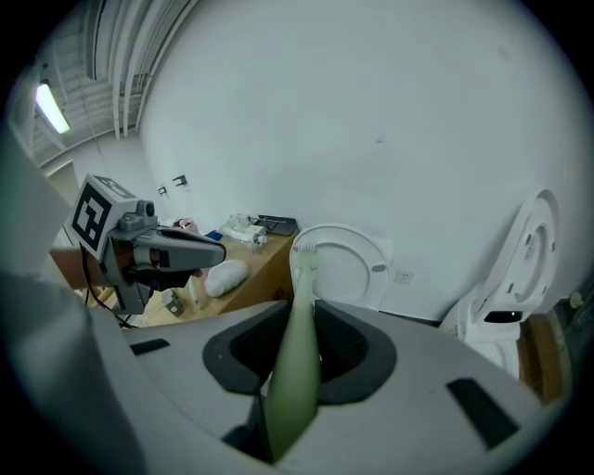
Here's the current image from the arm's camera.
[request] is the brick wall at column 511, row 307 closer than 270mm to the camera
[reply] not in frame
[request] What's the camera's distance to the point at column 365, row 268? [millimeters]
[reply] 416mm
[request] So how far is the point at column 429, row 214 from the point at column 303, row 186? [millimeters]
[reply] 557mm
